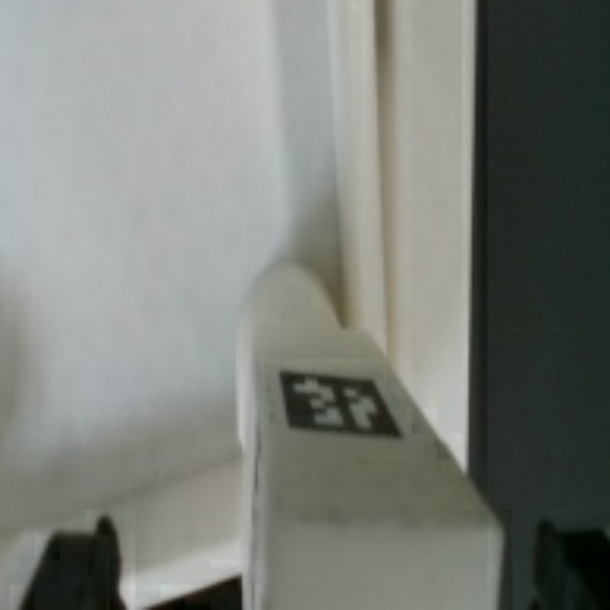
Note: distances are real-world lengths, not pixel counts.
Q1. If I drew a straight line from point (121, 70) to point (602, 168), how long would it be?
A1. 15.2cm

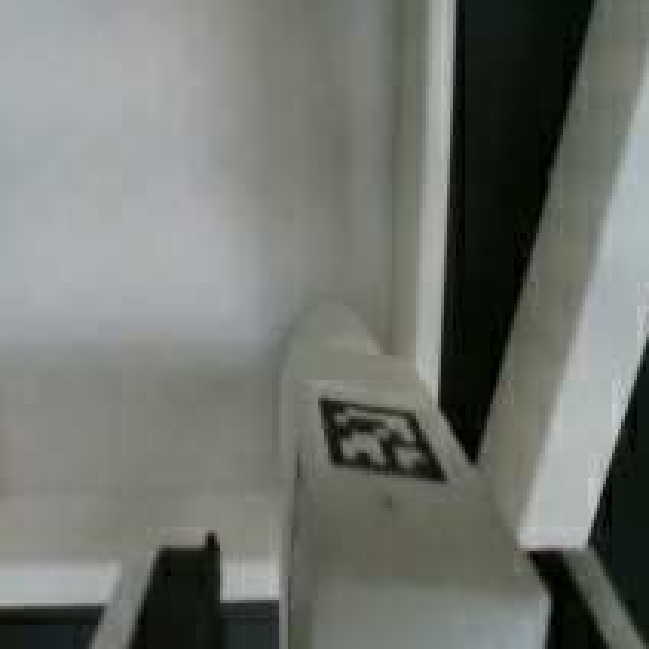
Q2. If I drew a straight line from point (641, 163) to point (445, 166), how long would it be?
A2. 5.0cm

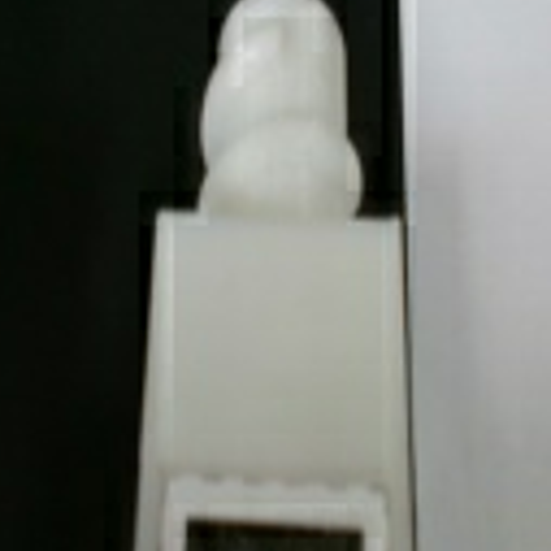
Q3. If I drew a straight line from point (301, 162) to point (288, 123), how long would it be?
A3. 0.4cm

